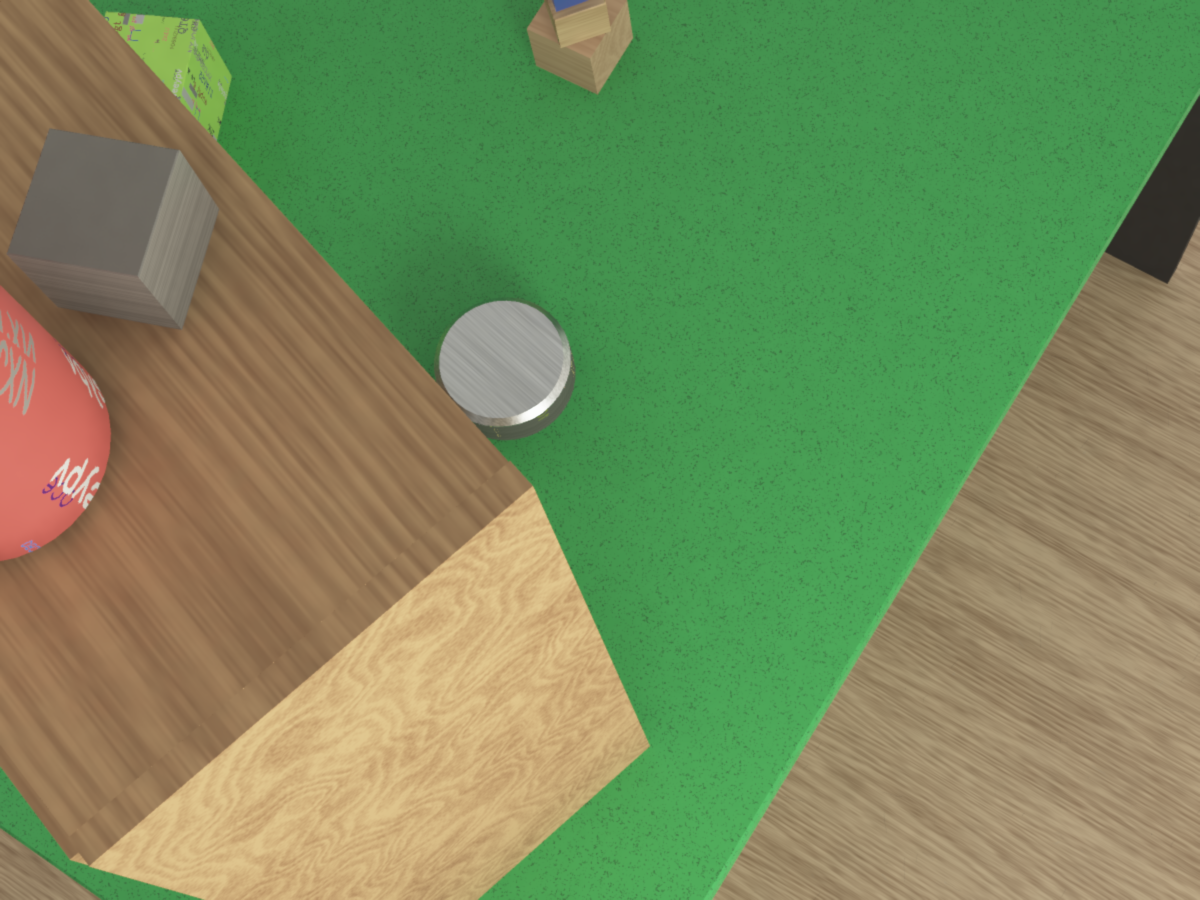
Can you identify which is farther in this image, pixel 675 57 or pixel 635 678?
pixel 675 57

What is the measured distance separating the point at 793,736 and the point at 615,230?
344mm

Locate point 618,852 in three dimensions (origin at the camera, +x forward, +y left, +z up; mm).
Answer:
(1099, -11, -233)

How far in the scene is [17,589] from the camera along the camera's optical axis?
2.051 ft

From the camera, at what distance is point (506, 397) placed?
1156 mm

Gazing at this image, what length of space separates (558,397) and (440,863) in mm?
320

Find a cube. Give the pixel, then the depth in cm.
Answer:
[114,228], 61.1 cm

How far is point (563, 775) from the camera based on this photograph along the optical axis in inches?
39.54

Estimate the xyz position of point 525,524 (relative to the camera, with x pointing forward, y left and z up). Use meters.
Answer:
(0.643, 0.025, -0.025)

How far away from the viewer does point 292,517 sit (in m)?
0.623

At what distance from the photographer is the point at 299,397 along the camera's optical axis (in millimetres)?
636

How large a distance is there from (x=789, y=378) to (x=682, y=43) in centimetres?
24.7

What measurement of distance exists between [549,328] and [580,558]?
0.142 m

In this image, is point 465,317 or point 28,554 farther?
point 465,317

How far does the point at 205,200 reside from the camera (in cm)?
64.7

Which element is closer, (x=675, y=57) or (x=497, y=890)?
(x=497, y=890)

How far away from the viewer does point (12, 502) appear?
586 millimetres

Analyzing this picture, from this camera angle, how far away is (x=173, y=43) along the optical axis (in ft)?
3.968
